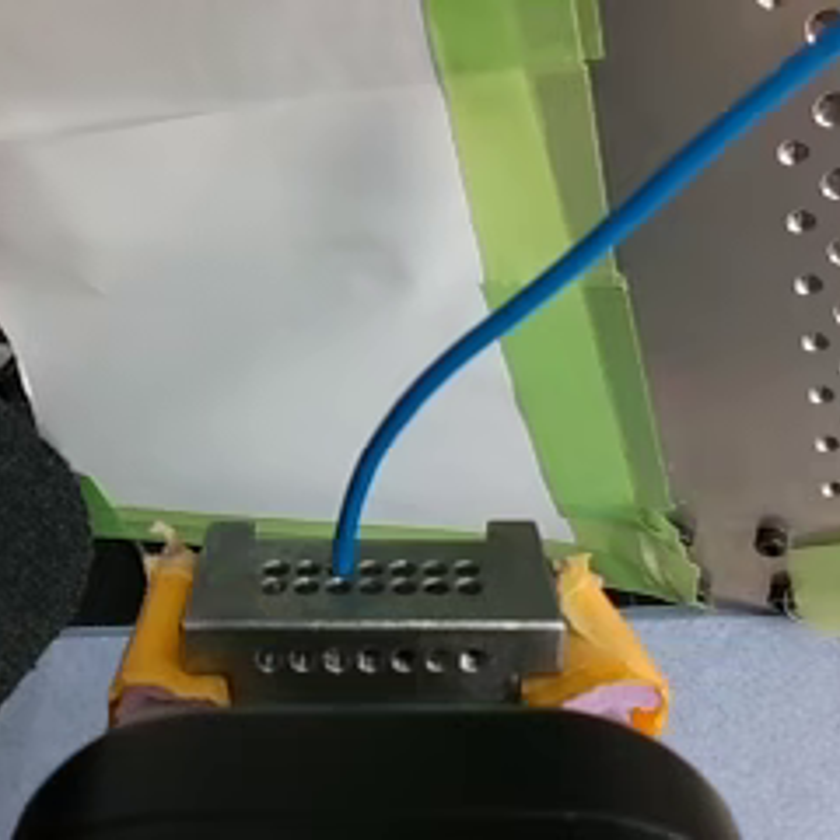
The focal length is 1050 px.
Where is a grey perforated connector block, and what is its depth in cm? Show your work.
Location: (432, 631)
Endpoints: (187, 612), (558, 612)
Size in pixels = 558 - 187 = 371 px
Actual size ≈ 4.3 cm
Depth = focal length * actual size / size in pixels = 1050 * 4.3 / 371 = 12.2 cm
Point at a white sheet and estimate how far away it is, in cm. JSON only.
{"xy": [169, 162], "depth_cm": 34.9}
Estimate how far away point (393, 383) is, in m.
0.37
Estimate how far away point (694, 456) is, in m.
0.34
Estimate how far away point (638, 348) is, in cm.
31.7
